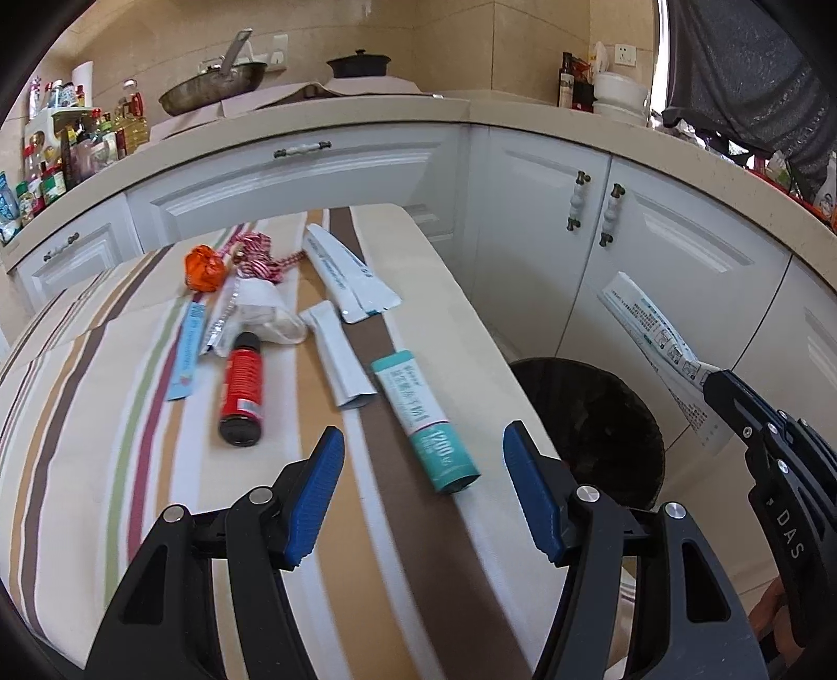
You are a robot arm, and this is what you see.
Q1. From the viewpoint of someone looking back toward the camera, is the teal toothpaste tube left of the red bottle at pixel <239, 426>?
A1. yes

Q2. Looking at a see-through print of this image from behind, is the red bottle at pixel <239, 426> to the left or right of the teal toothpaste tube?
A2. right

